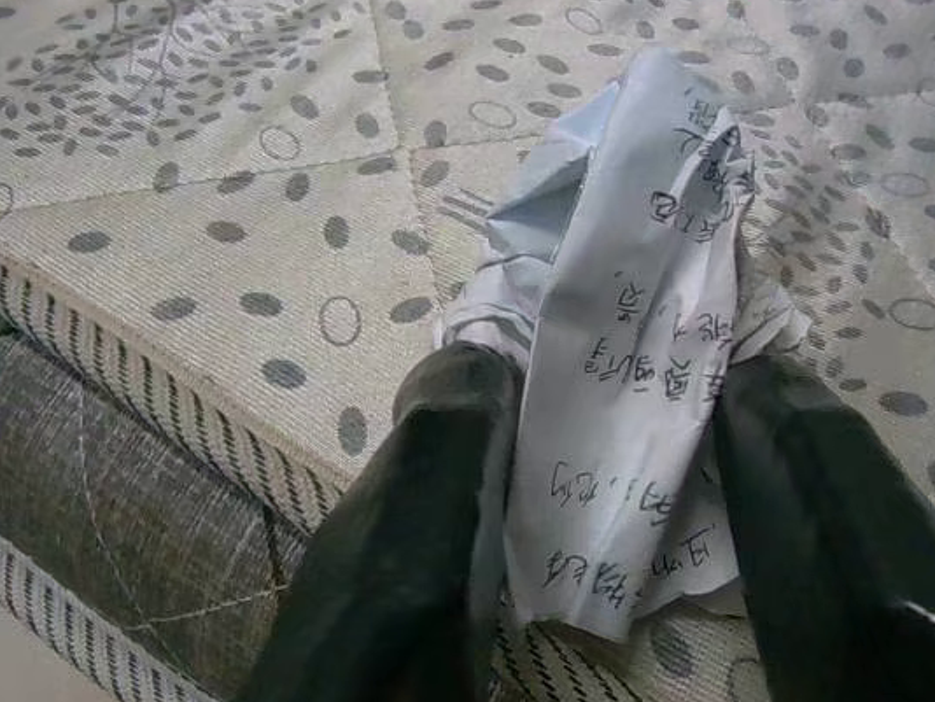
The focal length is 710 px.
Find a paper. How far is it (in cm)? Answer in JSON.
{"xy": [606, 280], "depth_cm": 9.4}
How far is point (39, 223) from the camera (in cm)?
12.4
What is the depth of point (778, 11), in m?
0.189
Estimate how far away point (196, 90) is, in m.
0.153
